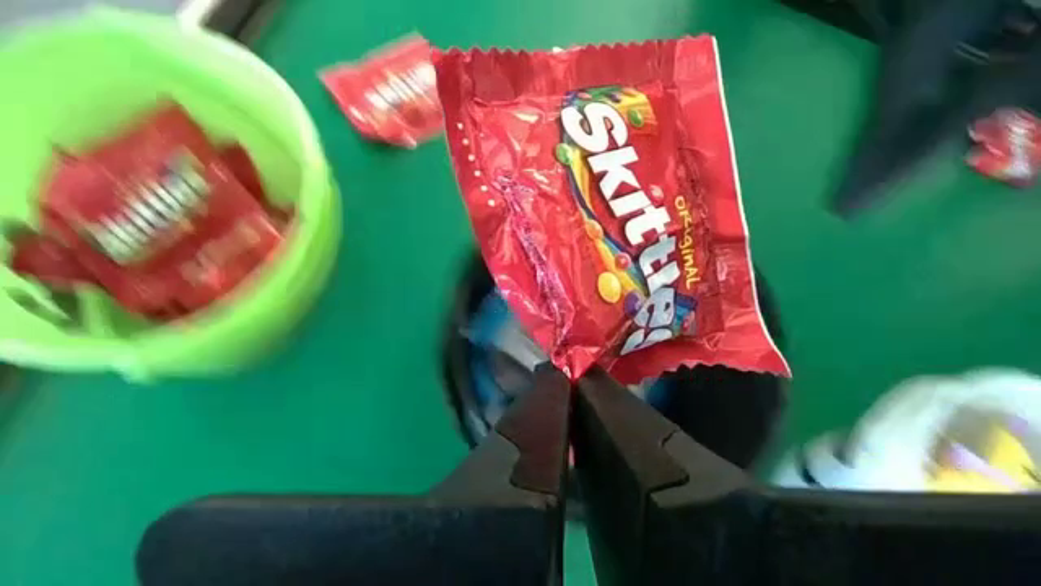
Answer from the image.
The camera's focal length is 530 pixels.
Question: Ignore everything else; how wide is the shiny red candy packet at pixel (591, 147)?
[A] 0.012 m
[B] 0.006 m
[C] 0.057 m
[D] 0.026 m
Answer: [C] 0.057 m

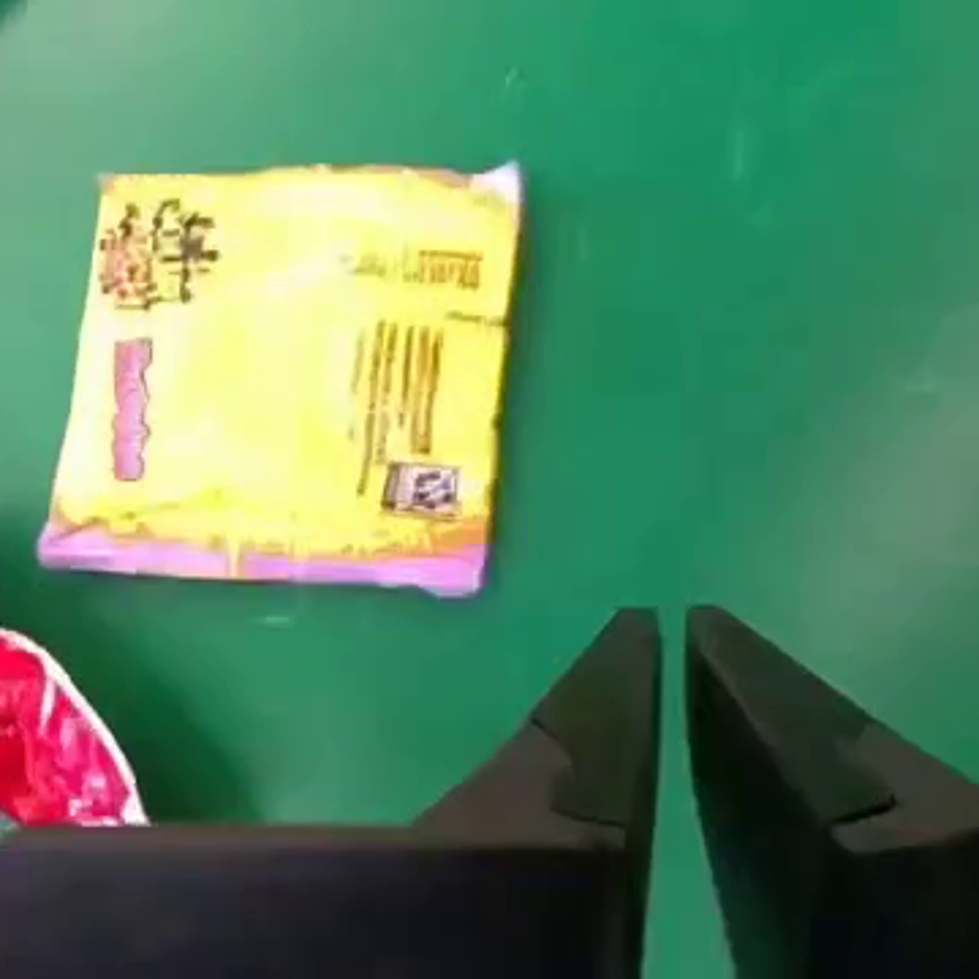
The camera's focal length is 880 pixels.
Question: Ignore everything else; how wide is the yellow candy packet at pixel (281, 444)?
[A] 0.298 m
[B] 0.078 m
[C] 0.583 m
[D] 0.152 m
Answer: [B] 0.078 m

